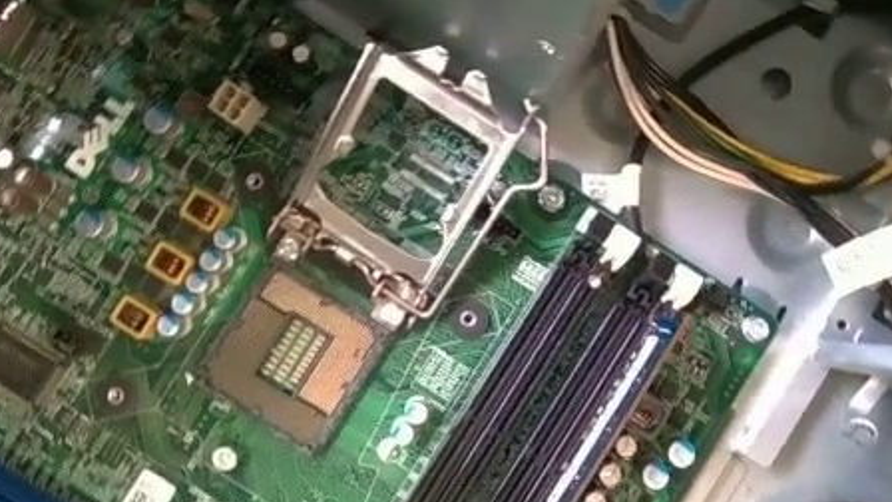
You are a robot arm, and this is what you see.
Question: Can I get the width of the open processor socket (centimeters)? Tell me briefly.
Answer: Around 4 centimetres, I'd say.

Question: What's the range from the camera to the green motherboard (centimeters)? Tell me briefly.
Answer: Roughly 23 centimetres.

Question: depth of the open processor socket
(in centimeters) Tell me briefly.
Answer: Around 23 centimetres.

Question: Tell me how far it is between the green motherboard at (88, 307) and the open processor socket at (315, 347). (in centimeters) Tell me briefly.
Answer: Best guess: 7 centimetres.

